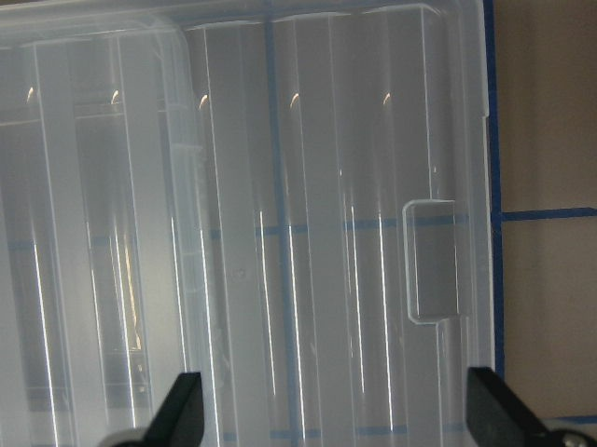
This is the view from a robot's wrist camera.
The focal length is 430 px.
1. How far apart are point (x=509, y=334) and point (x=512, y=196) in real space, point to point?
6.1 in
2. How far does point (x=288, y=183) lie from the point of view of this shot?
18.9 in
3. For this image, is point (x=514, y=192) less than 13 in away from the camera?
No
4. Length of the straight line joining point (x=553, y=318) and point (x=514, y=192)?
5.9 in
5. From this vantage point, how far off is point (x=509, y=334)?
19.1 in
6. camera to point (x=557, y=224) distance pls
18.7 in
